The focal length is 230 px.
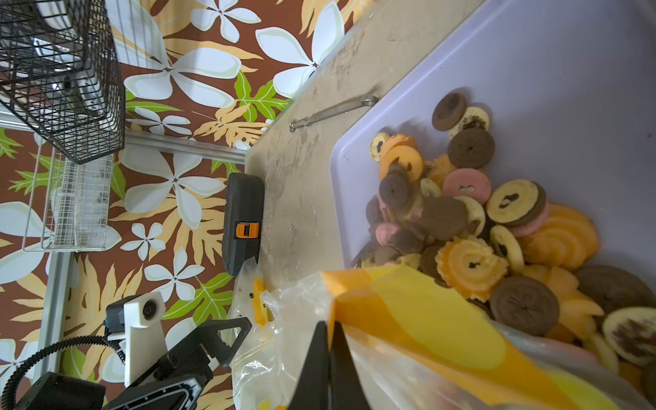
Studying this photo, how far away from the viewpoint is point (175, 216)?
68.6cm

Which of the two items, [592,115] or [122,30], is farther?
[122,30]

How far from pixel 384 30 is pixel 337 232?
0.804ft

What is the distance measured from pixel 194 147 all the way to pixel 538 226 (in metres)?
0.814

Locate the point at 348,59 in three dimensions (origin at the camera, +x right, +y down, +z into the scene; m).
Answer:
(0.032, -0.194, 0.331)

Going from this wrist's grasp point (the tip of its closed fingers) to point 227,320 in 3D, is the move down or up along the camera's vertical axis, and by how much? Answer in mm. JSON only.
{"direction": "down", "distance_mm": 99}

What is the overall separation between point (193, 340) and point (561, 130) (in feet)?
1.384

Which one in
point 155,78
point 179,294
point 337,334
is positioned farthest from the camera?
point 179,294

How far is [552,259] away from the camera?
0.136m

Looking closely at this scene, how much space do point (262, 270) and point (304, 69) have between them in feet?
1.435

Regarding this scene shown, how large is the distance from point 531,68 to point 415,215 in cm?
12.1

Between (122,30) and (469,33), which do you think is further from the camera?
(122,30)

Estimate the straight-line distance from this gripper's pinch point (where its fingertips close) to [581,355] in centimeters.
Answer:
12.4

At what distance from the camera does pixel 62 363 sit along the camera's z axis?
1.697ft

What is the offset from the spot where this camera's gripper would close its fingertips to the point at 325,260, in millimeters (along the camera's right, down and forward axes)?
(-2, 30, 258)

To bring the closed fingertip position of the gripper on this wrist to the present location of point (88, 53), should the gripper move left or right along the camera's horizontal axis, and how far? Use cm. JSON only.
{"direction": "left", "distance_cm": 23.7}

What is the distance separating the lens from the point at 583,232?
0.129 m

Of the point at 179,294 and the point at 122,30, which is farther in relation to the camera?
the point at 179,294

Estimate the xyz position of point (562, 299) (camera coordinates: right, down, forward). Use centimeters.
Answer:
(13.1, 4.9, 12.8)

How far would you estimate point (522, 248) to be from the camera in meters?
0.146

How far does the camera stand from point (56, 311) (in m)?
0.505

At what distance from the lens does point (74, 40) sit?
0.695 feet

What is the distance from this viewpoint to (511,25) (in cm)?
16.7

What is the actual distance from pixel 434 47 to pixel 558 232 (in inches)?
7.13

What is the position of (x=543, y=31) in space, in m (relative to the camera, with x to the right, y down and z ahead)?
(0.144, -0.107, 0.153)

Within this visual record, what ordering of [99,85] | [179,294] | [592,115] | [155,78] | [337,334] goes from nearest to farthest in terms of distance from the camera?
1. [337,334]
2. [592,115]
3. [99,85]
4. [155,78]
5. [179,294]

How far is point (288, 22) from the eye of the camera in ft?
1.154
